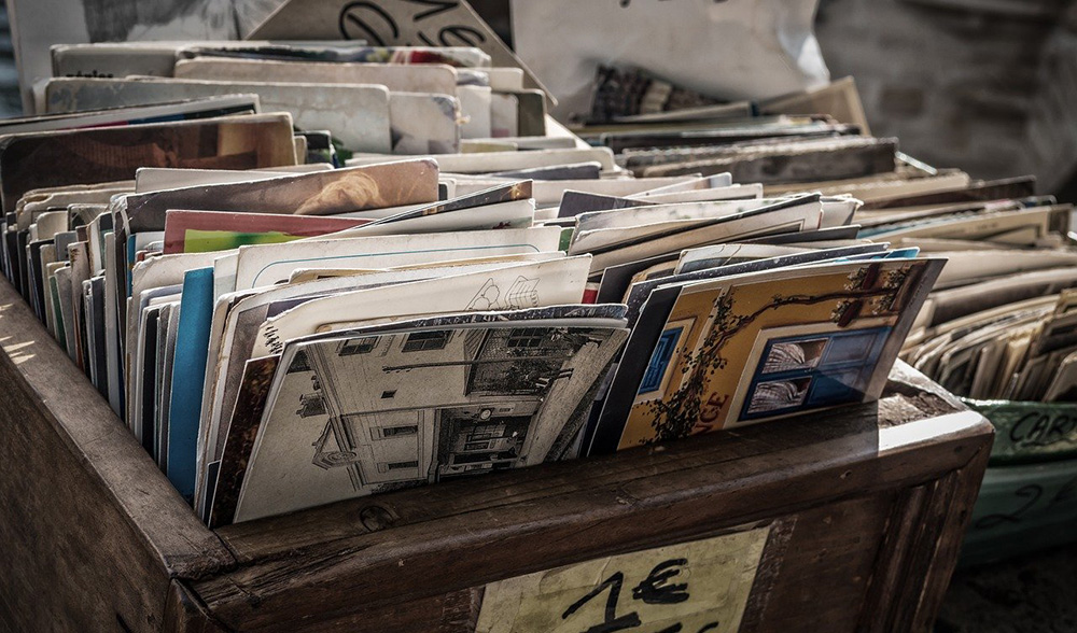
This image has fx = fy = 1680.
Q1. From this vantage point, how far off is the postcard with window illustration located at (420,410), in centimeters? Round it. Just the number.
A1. 62

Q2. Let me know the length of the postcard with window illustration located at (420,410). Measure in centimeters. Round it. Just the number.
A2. 14

